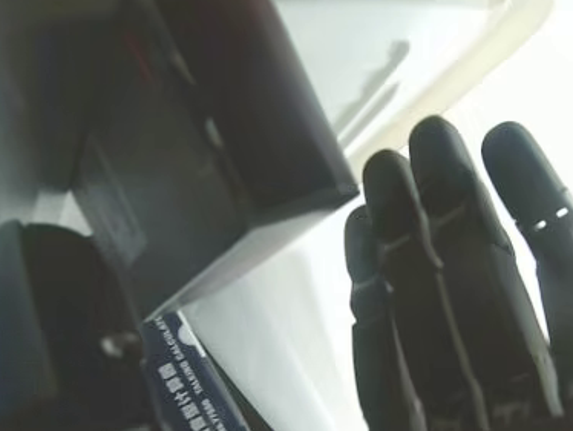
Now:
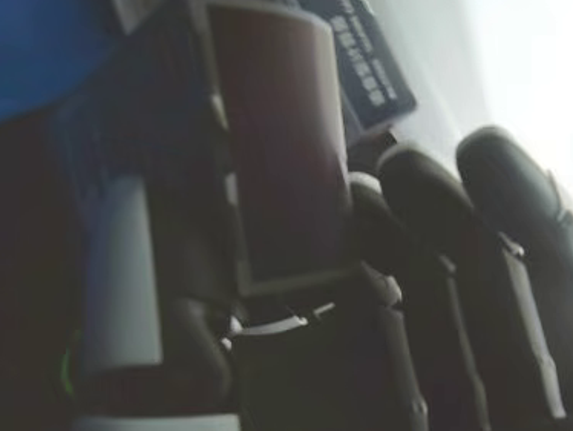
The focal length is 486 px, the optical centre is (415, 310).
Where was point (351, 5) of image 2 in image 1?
[181, 351]
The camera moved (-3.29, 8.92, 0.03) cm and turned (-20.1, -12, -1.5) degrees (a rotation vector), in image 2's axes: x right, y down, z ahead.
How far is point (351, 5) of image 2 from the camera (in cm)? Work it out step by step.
Match in image 1: (181, 351)
Lens distortion: too large to triangulate
Estimated depth: about 24.6 cm
